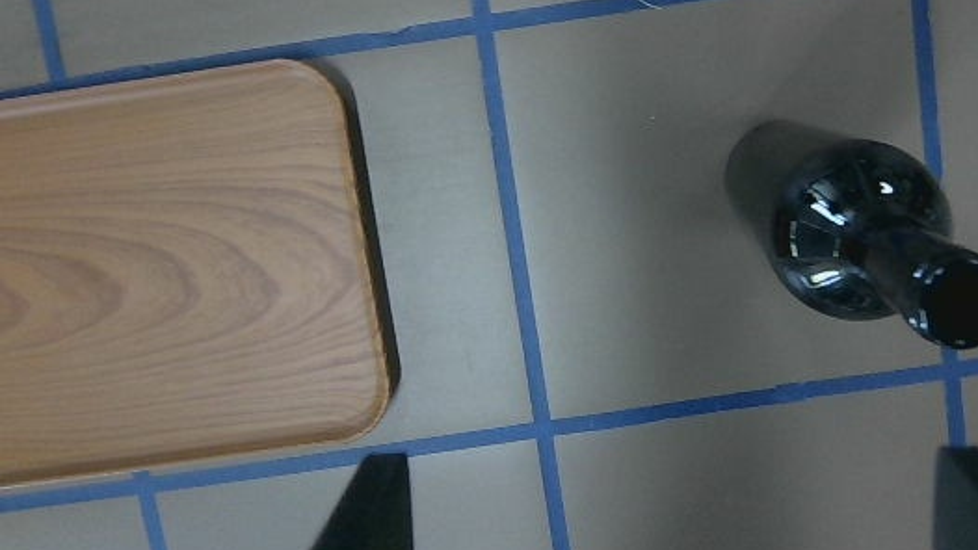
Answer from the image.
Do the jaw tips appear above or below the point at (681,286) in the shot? below
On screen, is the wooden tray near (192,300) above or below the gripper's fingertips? above
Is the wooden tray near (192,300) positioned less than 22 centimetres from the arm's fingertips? no
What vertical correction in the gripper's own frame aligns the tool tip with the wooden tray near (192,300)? 5.8 centimetres down
